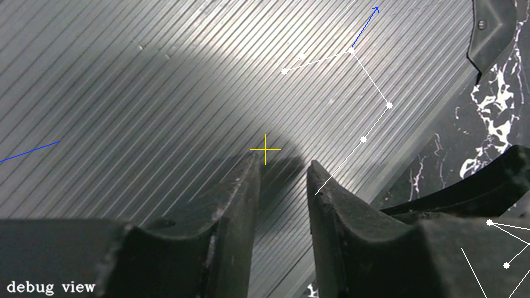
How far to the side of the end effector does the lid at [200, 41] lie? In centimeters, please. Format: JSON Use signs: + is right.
{"right_cm": -3.4}

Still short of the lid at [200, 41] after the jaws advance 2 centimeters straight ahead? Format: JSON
{"estimate": true}

